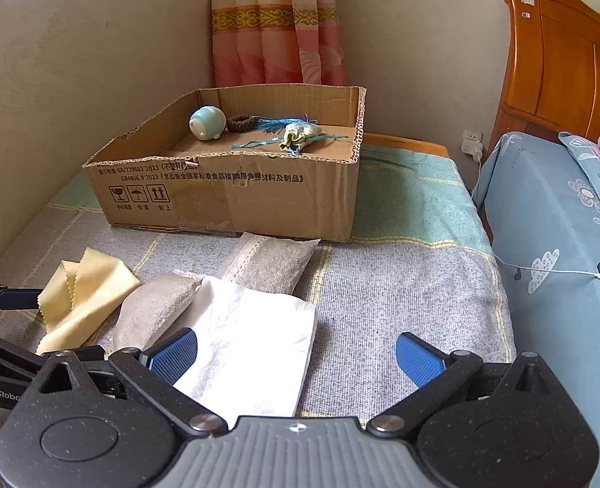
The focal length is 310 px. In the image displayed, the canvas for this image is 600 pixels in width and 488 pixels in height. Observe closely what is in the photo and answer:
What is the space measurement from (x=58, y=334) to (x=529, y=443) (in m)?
0.264

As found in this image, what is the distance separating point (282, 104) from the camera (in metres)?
0.412

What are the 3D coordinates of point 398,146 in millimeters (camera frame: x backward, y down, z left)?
(-397, -136, -135)

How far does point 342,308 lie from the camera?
0.210 meters

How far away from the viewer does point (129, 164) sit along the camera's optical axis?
0.742ft

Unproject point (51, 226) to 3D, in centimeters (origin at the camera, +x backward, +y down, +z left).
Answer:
(-29.9, -2.8, 31.5)

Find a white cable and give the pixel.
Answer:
(563, 272)

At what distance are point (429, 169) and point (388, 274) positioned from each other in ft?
0.634

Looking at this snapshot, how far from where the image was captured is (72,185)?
0.371 metres

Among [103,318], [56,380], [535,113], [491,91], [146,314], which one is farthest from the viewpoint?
[491,91]

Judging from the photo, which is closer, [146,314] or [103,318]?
[146,314]

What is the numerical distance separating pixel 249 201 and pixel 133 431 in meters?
0.202

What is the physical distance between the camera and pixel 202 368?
165 millimetres

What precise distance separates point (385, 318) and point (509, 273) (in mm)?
698

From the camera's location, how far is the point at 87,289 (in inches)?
8.40

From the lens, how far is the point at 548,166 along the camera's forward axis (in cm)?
64.0

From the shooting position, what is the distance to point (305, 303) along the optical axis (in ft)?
0.622

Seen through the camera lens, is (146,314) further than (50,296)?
No

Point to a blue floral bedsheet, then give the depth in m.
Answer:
(557, 225), 0.496 m
